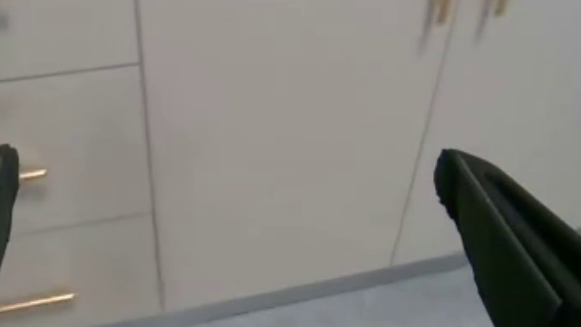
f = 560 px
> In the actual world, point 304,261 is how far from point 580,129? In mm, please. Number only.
540
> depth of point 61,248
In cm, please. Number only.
75.3
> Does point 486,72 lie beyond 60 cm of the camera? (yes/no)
yes
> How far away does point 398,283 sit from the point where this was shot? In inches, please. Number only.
43.6
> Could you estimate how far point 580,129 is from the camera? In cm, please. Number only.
107.8
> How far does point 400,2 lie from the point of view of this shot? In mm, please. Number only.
758
